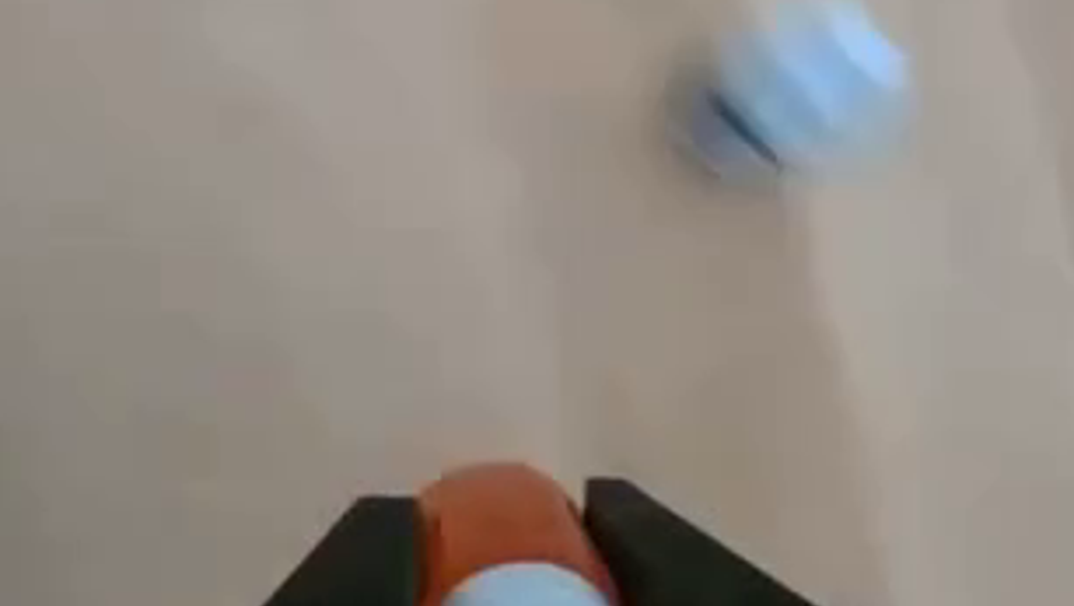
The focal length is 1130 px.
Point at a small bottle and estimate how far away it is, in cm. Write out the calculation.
Position in the image: (799, 103)
Endpoints: (771, 28), (817, 167)
Size in pixels = sqrt((817 - 771)**2 + (167 - 28)**2) = 146 px
Physical size ~ 2.2 cm
Distance from the camera = focal length * physical size / size in pixels = 1130 * 2.2 / 146 = 17.0 cm
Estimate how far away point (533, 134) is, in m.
0.196
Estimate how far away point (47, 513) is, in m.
0.190
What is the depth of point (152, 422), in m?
0.192
